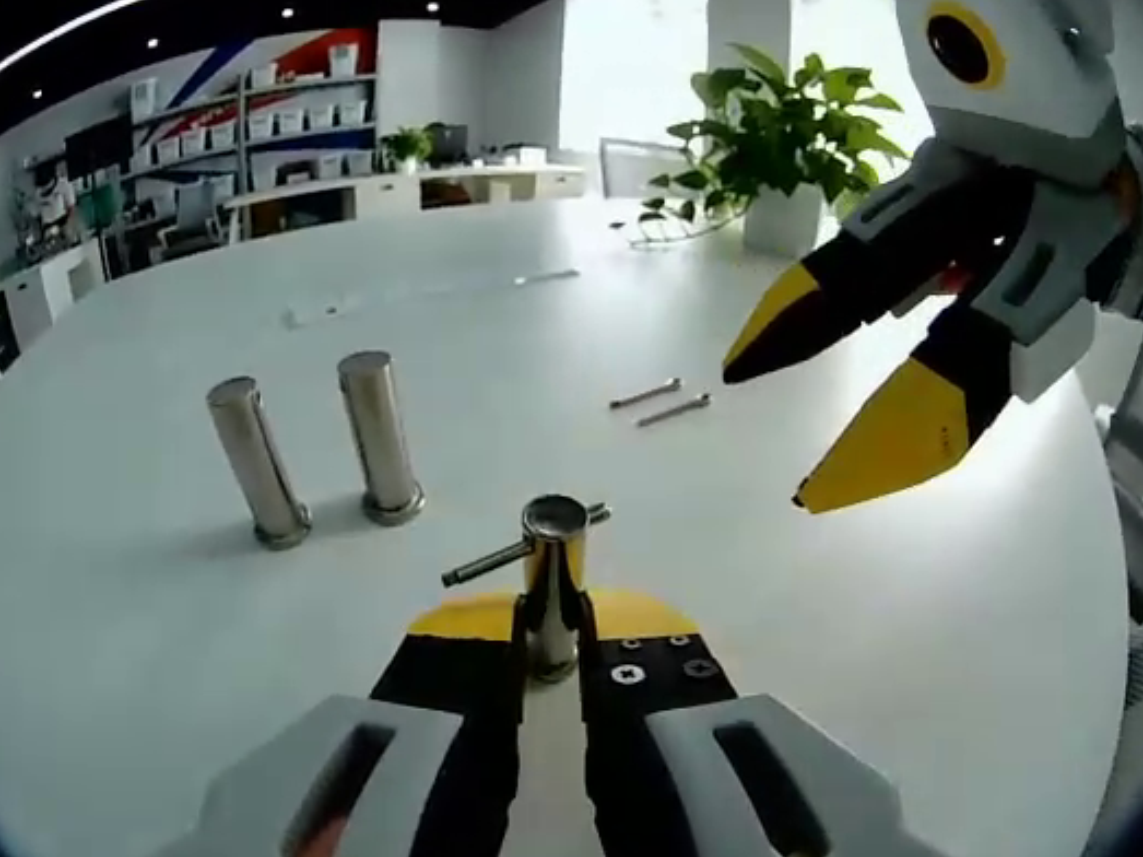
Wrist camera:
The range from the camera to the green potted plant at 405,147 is 282.8cm.
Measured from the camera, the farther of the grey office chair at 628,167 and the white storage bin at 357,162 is the white storage bin.
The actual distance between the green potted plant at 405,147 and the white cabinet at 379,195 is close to 62.3cm.
